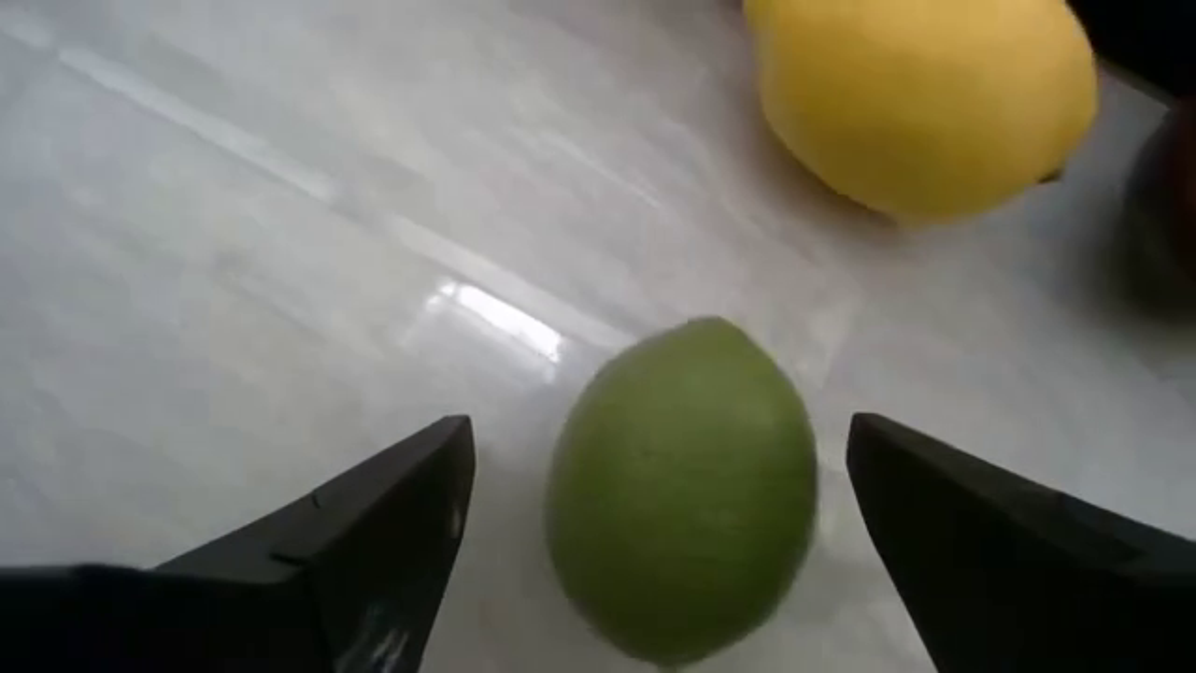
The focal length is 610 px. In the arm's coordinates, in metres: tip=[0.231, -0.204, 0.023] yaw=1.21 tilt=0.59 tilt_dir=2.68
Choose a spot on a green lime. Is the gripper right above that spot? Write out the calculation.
Green lime: pixel (683, 488)
Spot straight below the gripper: (659, 444)
Offset right in the image ≈ 0.002 m
Offset up in the image ≈ -0.009 m
Image right, in the arm's axes = (cos(yaw), sin(yaw)) = (cos(1.21), sin(1.21)) = (0.353, 0.936)
Image up, in the arm's axes = (-sin(yaw), cos(yaw)) = (-0.936, 0.353)
Move = offset right * image right + offset up * image up = 0.002 * (0.353, 0.936) + (-0.009) * (-0.936, 0.353) = (0.009, -0.001) m
Target = tip + move = (0.231, -0.204) + (0.009, -0.001) = (0.240, -0.205) m
Distance to move = sqrt(0.009^2 + (-0.001)^2) = 0.009 m
Lined up (within 0.02 m)? 0.009 < 0.02, so yes
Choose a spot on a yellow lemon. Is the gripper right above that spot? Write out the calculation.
Yellow lemon: pixel (927, 94)
Spot straight below the gripper: (659, 444)
Offset right in the image ≈ 0.052 m
Offset up in the image ≈ 0.066 m
Image right, in the arm's axes = (cos(yaw), sin(yaw)) = (cos(1.21), sin(1.21)) = (0.353, 0.936)
Image up, in the arm's axes = (-sin(yaw), cos(yaw)) = (-0.936, 0.353)
Move = offset right * image right + offset up * image up = 0.052 * (0.353, 0.936) + 0.066 * (-0.936, 0.353) = (-0.043, 0.072) m
Target = tip + move = (0.231, -0.204) + (-0.043, 0.072) = (0.188, -0.132) m
Distance to move = sqrt((-0.043)^2 + 0.072^2) = 0.084 m
Lined up (within 0.02 m)? 0.084 >= 0.02, so no
